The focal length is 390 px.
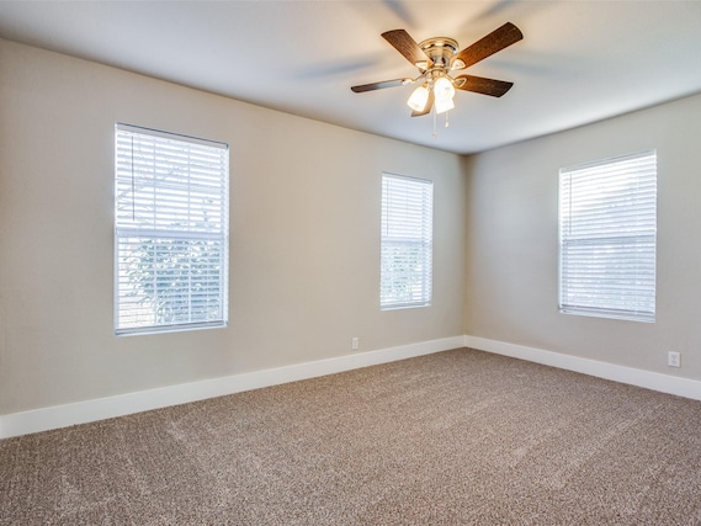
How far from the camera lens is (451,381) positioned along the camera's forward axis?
12.2 ft

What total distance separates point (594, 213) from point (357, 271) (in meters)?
2.48

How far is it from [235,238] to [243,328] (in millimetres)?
797

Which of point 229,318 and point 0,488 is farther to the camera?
point 229,318

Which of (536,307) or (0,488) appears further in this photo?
(536,307)

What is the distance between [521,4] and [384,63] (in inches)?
36.6

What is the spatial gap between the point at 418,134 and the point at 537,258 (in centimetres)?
195

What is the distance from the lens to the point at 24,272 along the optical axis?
2537mm

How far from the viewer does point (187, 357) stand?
3.15 m

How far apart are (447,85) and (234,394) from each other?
9.40 feet

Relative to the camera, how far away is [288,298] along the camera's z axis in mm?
3712

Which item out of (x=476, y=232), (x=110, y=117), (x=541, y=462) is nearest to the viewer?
(x=541, y=462)

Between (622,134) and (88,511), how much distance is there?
487 cm

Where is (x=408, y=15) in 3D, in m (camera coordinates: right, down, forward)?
(0.33, -1.40, 2.21)

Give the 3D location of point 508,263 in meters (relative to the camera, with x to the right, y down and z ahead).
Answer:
(1.92, 0.00, 4.78)

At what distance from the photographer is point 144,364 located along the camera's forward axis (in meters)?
2.95

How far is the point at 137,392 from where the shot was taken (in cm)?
292

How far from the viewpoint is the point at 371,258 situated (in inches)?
170

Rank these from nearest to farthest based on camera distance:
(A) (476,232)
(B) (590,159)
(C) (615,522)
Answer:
1. (C) (615,522)
2. (B) (590,159)
3. (A) (476,232)

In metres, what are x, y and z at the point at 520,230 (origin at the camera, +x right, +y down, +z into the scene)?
(2.01, -0.38, 4.65)

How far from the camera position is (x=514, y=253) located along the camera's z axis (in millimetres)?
4705

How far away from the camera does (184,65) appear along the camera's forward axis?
278 centimetres

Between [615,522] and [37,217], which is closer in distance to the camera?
[615,522]
